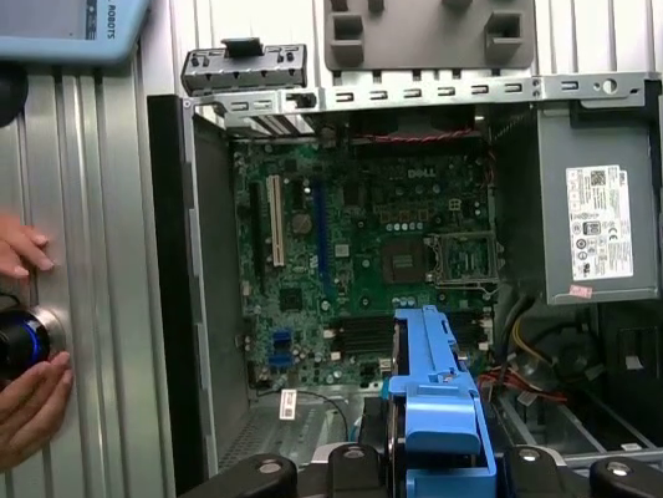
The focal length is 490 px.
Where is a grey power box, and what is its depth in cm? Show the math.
Position in the image: (579, 209)
Opposite edges: (572, 115), (583, 299)
Size in pixels = √((583 − 572)² + (299 − 115)²) = 184 px
Actual size ≈ 12.6 cm
Depth = focal length × actual size / size in pixels = 490 × 12.6 / 184 = 33.6 cm
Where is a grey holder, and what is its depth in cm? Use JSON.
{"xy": [454, 10], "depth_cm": 48.3}
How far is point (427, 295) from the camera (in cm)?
47.6
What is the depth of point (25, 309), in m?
0.482
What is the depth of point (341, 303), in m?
0.475
